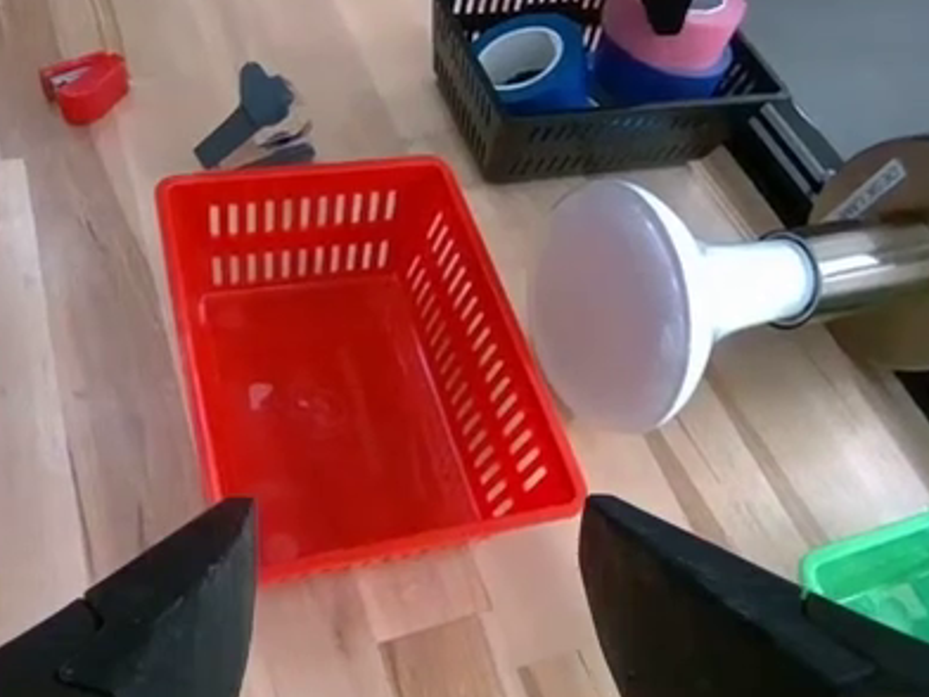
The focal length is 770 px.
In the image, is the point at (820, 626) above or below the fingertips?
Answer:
Below.
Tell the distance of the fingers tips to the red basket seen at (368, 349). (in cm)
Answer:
Approximately 21.4 centimeters.
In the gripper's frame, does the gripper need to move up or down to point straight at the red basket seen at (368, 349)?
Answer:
Down.
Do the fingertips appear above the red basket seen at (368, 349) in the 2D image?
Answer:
No.
